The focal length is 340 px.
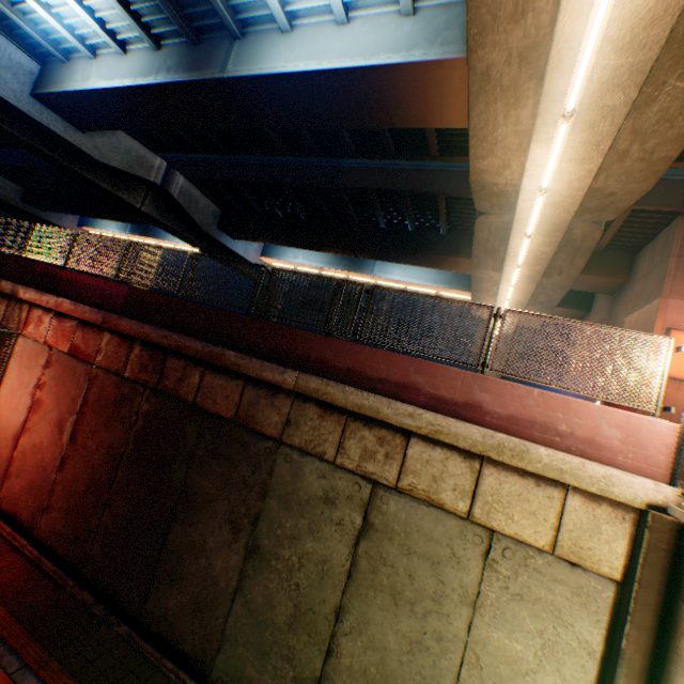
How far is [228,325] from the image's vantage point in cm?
808

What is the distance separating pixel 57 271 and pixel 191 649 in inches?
435

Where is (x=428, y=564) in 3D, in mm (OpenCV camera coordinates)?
(1404, 3637, 5582)

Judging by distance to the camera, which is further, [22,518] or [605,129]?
[22,518]

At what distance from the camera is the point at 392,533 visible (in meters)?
5.84

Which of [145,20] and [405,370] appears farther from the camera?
[145,20]

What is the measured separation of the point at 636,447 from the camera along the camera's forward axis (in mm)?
5043

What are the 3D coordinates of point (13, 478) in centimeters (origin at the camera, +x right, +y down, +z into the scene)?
(-917, 380, 954)

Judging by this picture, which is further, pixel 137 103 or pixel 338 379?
pixel 137 103

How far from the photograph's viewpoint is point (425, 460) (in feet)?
19.1

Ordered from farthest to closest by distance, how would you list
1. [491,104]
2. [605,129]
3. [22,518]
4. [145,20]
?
[145,20] → [22,518] → [491,104] → [605,129]

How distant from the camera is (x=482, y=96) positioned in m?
7.38

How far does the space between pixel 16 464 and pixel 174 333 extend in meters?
6.48

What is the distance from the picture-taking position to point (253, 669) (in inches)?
246

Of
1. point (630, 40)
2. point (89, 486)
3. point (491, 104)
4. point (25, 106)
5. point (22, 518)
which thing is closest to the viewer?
point (630, 40)

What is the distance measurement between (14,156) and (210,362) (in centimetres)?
3720

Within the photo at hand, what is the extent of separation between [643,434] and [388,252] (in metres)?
16.4

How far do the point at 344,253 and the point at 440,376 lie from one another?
1748 cm

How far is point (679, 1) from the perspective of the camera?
449 centimetres

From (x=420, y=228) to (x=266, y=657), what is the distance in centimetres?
1853

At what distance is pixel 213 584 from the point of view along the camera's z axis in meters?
6.85

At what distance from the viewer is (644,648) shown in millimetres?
4281

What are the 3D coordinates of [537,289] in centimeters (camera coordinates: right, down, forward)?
(957, -260, 1678)
